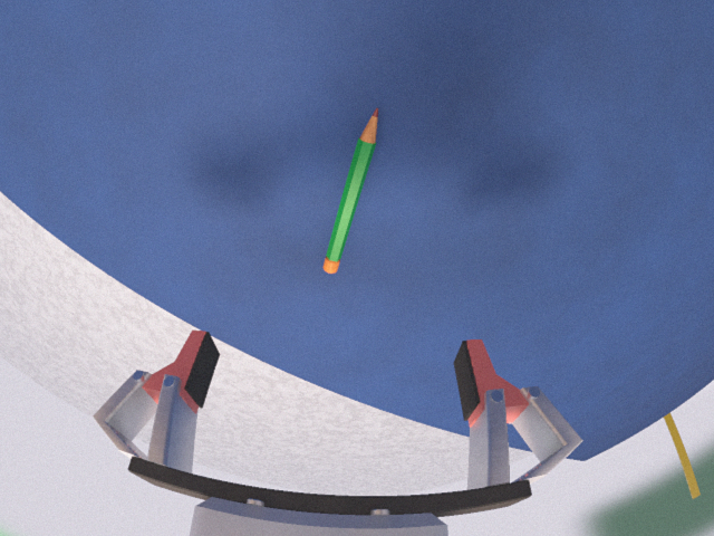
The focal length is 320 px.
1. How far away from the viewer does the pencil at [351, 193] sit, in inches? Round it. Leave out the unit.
6
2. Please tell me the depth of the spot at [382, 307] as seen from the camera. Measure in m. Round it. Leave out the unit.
0.23
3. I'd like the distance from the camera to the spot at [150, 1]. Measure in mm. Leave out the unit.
92
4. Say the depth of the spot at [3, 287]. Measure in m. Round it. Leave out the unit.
1.27
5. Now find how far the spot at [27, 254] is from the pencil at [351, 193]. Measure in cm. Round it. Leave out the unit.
206
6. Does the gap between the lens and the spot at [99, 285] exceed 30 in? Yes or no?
yes
